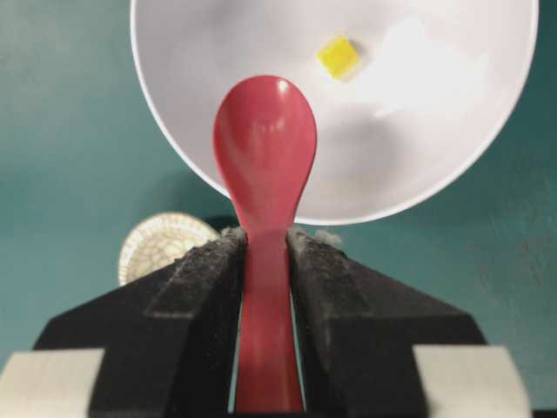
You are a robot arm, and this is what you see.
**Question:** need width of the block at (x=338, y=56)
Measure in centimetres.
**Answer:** Around 1.6 centimetres

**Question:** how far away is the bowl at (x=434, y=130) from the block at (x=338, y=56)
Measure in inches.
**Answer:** Around 2.3 inches

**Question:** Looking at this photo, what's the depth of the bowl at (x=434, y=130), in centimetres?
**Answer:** Around 25.3 centimetres

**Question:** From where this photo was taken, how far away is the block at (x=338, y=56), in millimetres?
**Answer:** Around 268 millimetres

